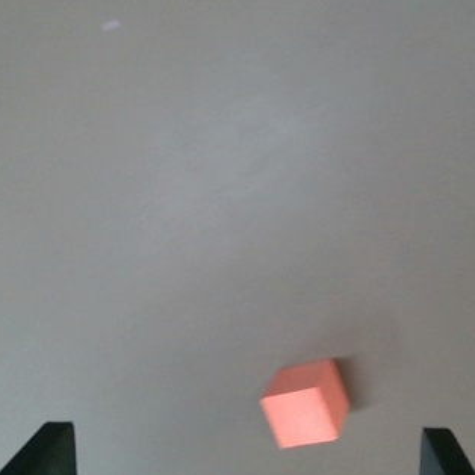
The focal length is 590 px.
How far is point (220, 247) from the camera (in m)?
0.612
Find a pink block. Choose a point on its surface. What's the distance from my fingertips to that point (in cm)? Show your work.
Where the fingertips would meet: pixel (249, 458), depth ~ 16.4 cm
Pink block: pixel (306, 400), depth ~ 56.9 cm
Ahead = object depth - fingertip depth = 56.9 - 16.4 = 40.5 cm
Right of the fingertips ~ 3.0 cm
Down from the fingertips ~ 9.7 cm
Distance = sqrt(ahead**2 + right**2 + down**2) = sqrt(40.5**2 + 3.0**2 + 9.7**2) = 41.8 cm
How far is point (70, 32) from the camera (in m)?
0.587
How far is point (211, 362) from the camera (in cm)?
66.0
